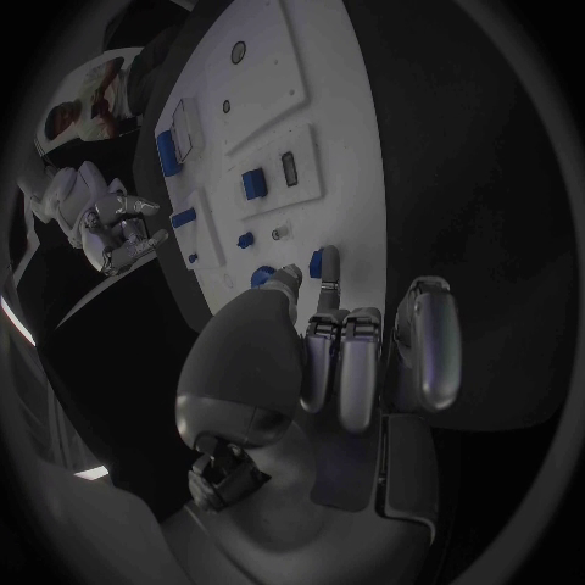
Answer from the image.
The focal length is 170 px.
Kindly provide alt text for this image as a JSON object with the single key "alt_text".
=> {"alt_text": "Robotic hand reaching over a white table with blue parts and pale boards"}
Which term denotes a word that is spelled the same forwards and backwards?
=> Such a word is called a palindrome.
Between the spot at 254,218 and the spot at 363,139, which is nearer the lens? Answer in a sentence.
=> In the depth comparison of the spot at 363,139 and the spot at 254,218, the closer one is the spot at 363,139.
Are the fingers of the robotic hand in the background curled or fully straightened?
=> The fingers of that hand appear curled.
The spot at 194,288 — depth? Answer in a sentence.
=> The image puts the spot at 194,288 at a depth of 402 mm.
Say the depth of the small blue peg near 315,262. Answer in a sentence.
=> The z-distance from the camera to the small blue peg near 315,262 is 146 mm.
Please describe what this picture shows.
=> A dim wide-angle view shows a metallic robotic hand reaching towards small blue parts on a white table, with another robotic hand and a person in the background.
